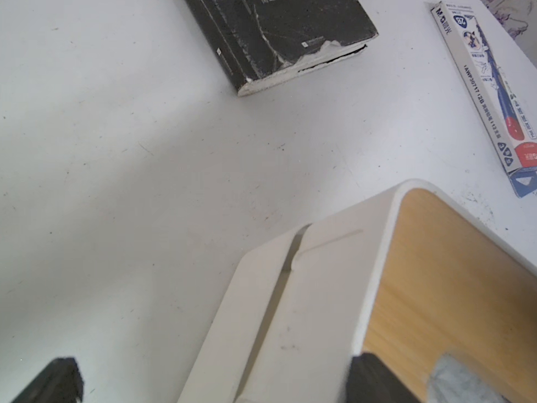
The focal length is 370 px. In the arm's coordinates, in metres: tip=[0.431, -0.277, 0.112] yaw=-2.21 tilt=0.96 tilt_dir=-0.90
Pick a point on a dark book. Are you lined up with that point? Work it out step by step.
Dark book: at (282, 20)
Where the gripper would land if lowered straight down: (143, 362)
Gap right in the image ≈ 0.086 m
Gap up in the image ≈ 0.221 m
Image right, in the arm's axes = (cos(yaw), sin(yaw)) = (cos(-2.21), sin(-2.21)) = (-0.597, -0.803)
Image up, in the arm's axes = (-sin(yaw), cos(yaw)) = (0.803, -0.597)
Move = gap right × image right + gap up × image up = 0.086 × (-0.597, -0.803) + 0.221 × (0.803, -0.597) = (0.126, -0.201) m
Goal = tip + move = (0.431, -0.277) + (0.126, -0.201) = (0.557, -0.478) m
Length of the move = √(0.126² + (-0.201)²) = 0.237 m
Lined up (within 0.02 m)? 0.237 ≥ 0.02, so no
